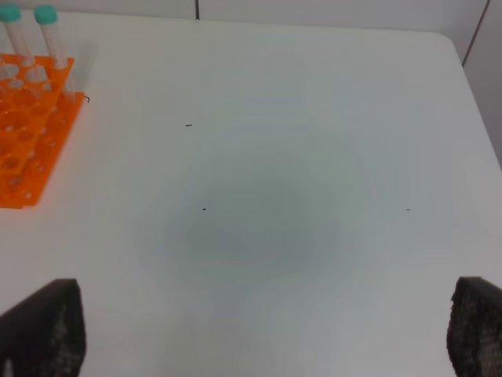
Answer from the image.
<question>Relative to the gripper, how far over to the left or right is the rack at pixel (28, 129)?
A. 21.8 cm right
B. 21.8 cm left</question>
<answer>B</answer>
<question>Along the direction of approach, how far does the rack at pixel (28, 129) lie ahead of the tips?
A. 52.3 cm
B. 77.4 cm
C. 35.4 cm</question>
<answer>C</answer>
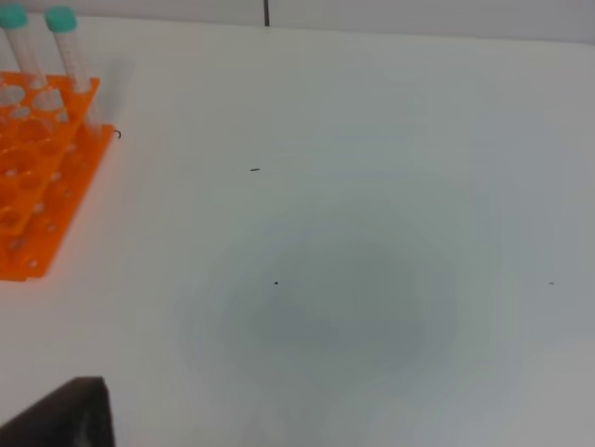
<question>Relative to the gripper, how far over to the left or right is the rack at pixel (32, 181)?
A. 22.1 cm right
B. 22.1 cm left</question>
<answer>B</answer>
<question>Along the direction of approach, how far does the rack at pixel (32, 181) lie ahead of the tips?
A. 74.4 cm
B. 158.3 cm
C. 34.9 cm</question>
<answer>C</answer>
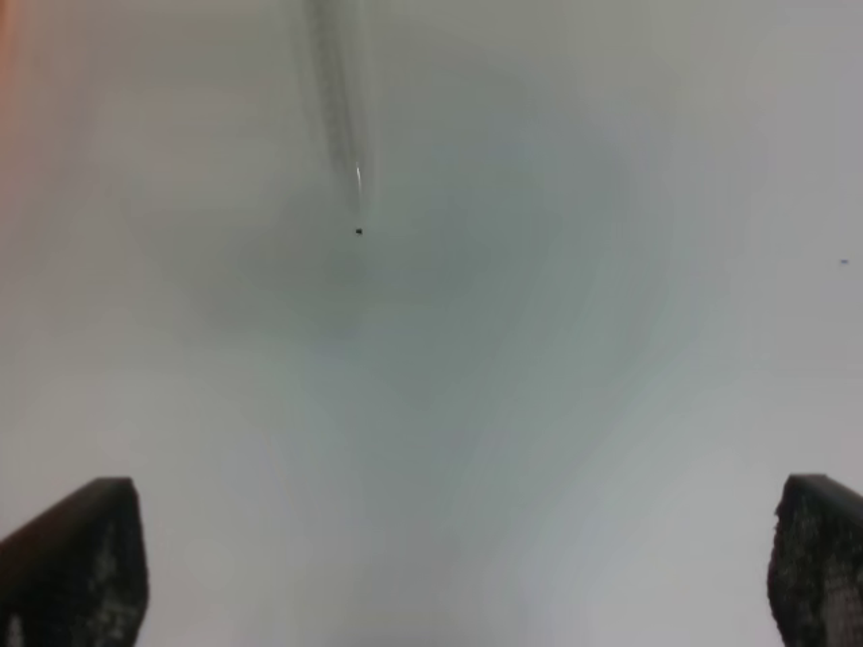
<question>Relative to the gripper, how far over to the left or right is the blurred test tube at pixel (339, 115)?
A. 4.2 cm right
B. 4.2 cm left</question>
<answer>B</answer>
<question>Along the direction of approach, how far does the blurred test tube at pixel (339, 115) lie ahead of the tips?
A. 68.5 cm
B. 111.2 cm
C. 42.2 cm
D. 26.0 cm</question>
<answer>D</answer>
